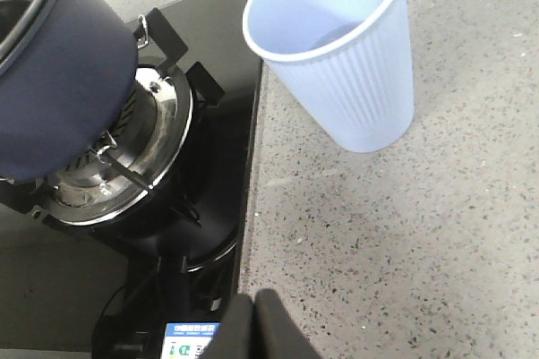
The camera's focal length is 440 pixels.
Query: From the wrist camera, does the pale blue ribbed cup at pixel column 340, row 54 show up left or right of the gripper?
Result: right
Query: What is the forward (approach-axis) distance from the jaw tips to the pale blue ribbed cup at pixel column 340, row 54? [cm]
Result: 11.6 cm
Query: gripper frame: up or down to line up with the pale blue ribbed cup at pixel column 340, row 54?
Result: up
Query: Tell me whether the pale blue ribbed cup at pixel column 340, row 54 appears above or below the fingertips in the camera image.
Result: above
